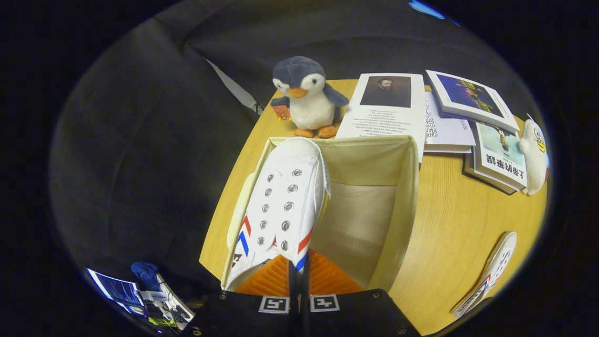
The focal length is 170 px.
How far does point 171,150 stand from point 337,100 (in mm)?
754

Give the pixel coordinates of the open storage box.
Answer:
(402,197)

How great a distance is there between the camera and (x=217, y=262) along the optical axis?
1.312ft

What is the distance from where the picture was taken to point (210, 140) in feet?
2.656

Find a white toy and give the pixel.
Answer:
(535,155)

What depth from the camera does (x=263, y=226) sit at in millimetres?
137

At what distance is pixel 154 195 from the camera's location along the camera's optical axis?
592 mm

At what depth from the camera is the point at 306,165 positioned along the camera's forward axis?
5.88 inches

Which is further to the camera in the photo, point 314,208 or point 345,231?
point 345,231

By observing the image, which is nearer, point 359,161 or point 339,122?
point 359,161

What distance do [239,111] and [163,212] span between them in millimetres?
758

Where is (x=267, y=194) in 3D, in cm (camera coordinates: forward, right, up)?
(15.3, -2.9, -2.7)

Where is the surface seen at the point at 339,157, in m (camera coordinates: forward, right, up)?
(0.240, 0.057, 0.018)

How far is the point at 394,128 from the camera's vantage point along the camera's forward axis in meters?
0.268

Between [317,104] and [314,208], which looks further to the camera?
[317,104]

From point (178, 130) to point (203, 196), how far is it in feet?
1.383

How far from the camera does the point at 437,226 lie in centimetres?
22.6

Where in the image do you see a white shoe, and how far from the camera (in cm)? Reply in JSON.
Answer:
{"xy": [281, 208], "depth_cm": 13.7}

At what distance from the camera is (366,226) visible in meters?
0.289

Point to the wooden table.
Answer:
(446, 234)

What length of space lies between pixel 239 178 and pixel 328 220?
1.056 ft
